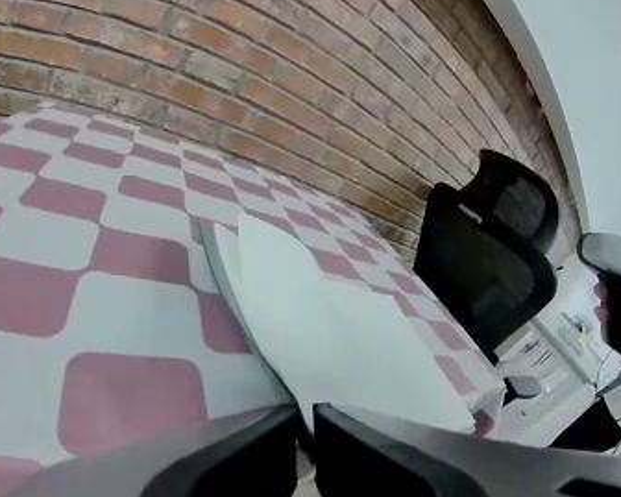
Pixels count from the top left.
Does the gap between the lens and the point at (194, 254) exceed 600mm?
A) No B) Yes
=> A
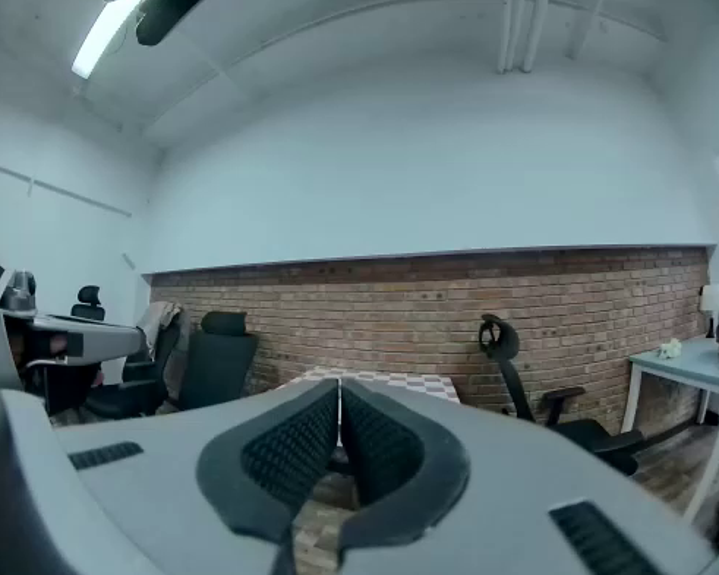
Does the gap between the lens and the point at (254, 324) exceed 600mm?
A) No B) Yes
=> B
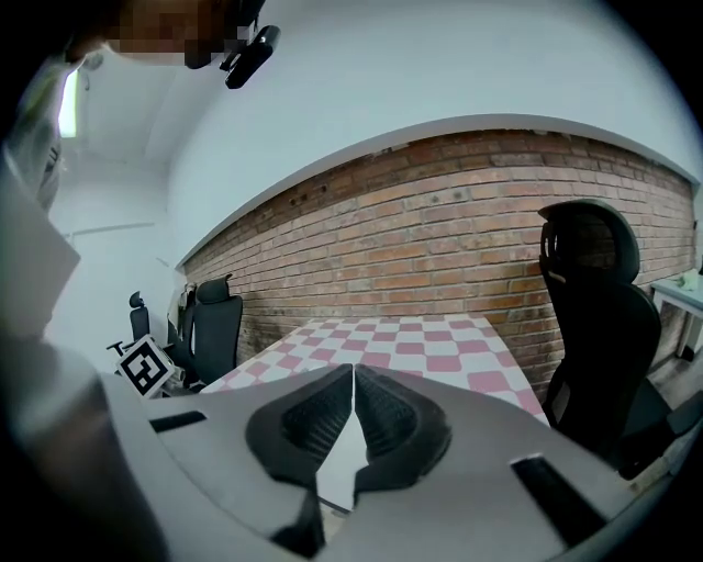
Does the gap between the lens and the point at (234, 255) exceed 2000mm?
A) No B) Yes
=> A
